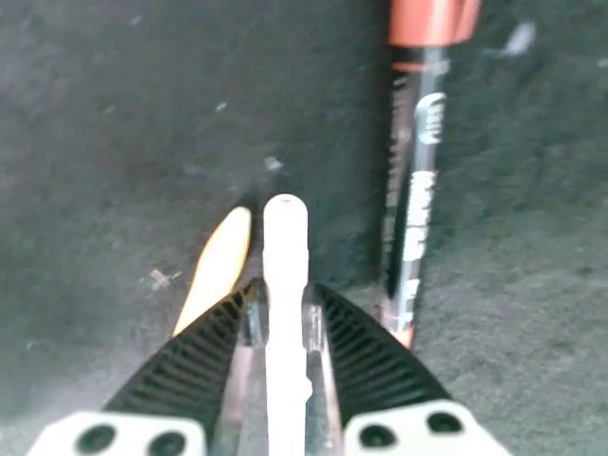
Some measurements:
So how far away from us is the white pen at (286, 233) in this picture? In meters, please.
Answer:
Approximately 0.130 metres
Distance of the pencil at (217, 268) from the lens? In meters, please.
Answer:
Approximately 0.130 metres
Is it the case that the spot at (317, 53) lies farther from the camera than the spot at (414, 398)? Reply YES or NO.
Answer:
YES
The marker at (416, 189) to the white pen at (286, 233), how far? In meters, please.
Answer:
Approximately 0.040 metres
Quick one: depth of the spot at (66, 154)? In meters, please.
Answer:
Approximately 0.118 metres
